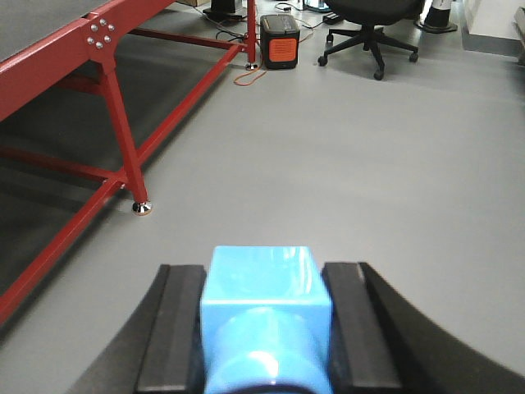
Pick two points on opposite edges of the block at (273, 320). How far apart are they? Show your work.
Real size ≈ 3.1 cm
Edge pixels: (200, 320), (331, 320)
Size in pixels = 331 - 200 = 131 px
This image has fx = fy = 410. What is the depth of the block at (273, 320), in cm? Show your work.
Depth = focal length · real size / size in pixels = 410 · 3.1 / 131 = 9.7 cm
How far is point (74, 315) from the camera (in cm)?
133.0
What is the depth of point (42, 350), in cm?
124.5
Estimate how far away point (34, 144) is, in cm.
198.7
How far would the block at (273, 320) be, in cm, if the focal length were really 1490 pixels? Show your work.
Depth = focal length · real size / size in pixels = 1490 · 3.1 / 131 = 35.3 cm
